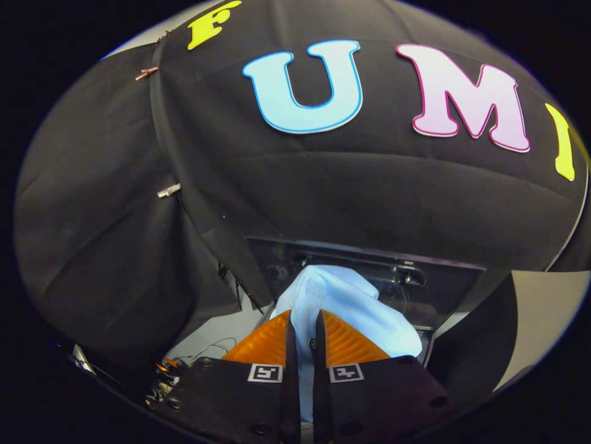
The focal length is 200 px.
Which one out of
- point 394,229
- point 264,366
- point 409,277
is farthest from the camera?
point 394,229

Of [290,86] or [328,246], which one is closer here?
[328,246]

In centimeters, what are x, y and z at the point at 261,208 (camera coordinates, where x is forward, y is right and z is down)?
(69.9, -11.8, -5.6)

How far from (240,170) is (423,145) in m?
0.540

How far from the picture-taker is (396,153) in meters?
0.407

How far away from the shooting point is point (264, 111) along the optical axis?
1.544ft

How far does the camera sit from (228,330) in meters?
1.227

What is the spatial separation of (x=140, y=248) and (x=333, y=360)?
3.071 ft

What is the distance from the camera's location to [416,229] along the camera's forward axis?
49.2cm

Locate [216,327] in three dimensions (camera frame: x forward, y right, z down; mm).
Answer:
(1252, -620, 907)

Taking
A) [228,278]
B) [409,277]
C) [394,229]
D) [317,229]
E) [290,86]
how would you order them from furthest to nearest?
[228,278] > [317,229] > [394,229] > [290,86] > [409,277]

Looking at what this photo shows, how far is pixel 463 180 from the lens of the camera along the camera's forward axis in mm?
353

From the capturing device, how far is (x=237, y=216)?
0.780m

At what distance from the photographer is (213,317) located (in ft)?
4.325

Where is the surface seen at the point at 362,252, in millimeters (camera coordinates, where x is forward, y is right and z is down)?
(232, 81, 42)

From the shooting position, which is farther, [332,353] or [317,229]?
[317,229]

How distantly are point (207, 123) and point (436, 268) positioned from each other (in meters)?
0.751

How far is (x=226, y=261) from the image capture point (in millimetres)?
1039

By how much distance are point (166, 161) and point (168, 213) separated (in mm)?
261

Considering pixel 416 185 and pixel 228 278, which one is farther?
pixel 228 278

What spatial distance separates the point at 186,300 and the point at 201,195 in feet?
2.547

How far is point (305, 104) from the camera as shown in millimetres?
424

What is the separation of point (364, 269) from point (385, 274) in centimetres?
2.8
